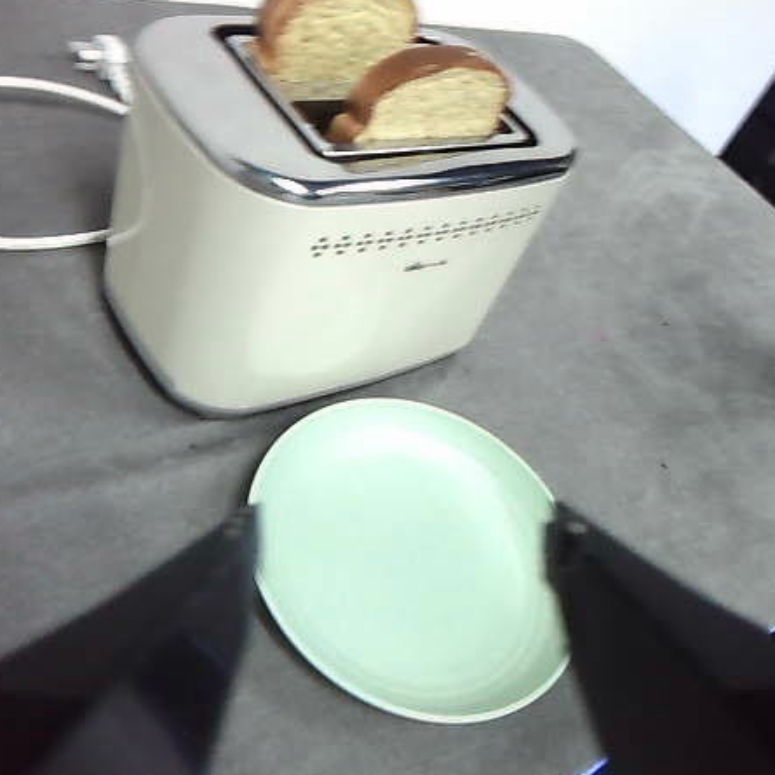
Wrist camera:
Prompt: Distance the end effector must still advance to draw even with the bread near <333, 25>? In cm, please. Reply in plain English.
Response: The forward distance from the fingertips along the gripper's pointing direction to the bread near <333, 25> is 34.9 cm.

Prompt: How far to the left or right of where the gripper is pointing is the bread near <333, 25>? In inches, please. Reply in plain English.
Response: For the fingers to line up with the bread near <333, 25>, the hand should shift 1.5 in left.

